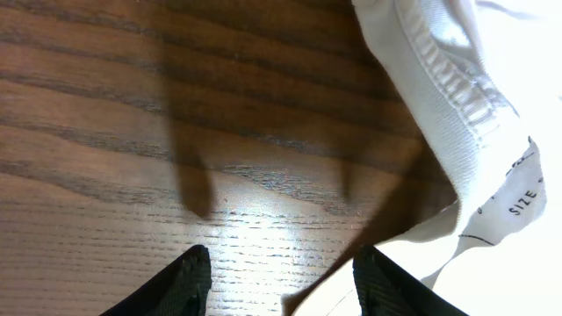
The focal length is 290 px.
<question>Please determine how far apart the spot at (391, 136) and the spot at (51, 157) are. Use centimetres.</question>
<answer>11.9 cm.</answer>
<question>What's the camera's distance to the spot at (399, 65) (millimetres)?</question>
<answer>90 mm.</answer>
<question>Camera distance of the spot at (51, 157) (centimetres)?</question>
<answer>9.6 cm.</answer>
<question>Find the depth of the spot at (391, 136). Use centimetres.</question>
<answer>10.5 cm.</answer>
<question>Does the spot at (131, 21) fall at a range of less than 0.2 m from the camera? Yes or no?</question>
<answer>Yes.</answer>
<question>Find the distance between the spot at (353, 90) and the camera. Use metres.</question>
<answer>0.098 m.</answer>
